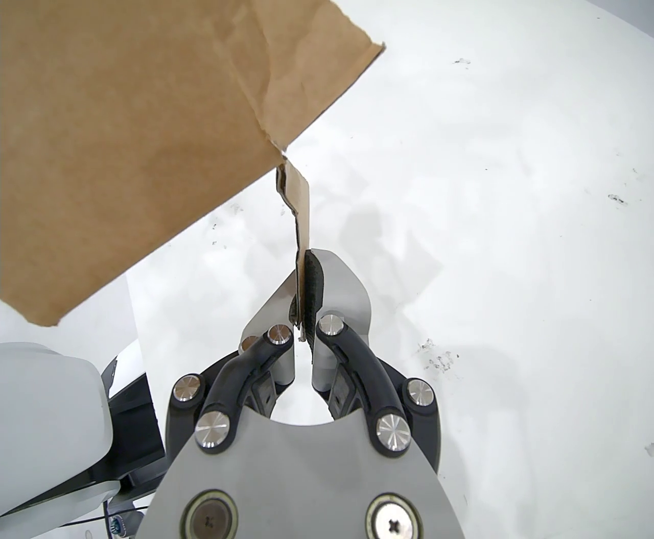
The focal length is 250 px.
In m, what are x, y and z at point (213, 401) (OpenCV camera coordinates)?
(-0.024, 0.035, 0.063)

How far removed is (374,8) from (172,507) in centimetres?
43.8

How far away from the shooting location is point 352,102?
0.839 ft

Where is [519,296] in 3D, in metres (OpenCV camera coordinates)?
(0.148, 0.021, 0.162)

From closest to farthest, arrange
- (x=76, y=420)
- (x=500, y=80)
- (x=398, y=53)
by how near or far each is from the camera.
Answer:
(x=500, y=80) → (x=398, y=53) → (x=76, y=420)

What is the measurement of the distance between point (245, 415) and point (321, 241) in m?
0.185

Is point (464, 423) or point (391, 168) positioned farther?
point (391, 168)

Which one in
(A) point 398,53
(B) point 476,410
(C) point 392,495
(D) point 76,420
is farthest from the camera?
(D) point 76,420

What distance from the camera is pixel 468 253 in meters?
0.181

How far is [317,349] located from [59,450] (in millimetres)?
366

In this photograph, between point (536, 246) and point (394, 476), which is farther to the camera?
point (536, 246)

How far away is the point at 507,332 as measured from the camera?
0.525ft

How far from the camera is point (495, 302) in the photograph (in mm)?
167

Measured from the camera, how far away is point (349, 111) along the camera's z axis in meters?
0.256

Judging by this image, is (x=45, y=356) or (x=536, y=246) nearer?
(x=536, y=246)

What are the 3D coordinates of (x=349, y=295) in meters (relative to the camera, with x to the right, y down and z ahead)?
(0.015, 0.011, 0.092)

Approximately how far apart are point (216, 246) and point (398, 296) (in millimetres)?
208

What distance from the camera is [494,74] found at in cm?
19.9

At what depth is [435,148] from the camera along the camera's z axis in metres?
0.209

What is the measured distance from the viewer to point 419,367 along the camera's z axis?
0.178 meters

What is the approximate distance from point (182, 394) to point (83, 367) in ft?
1.287

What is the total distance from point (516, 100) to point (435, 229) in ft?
0.442

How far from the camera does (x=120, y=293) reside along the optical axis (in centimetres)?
143.9
